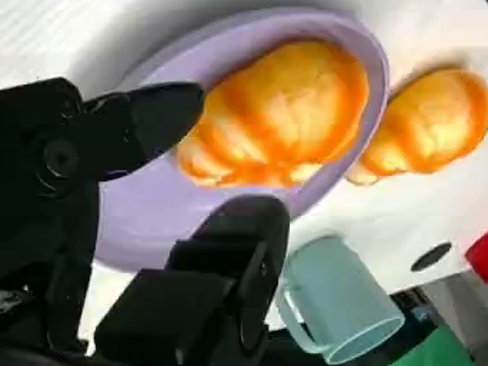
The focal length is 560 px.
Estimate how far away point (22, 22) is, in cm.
21.7
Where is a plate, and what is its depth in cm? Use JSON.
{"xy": [153, 208], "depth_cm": 34.5}
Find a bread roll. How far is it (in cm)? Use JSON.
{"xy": [283, 117], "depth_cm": 26.9}
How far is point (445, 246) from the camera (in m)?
0.69
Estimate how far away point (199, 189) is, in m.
0.35
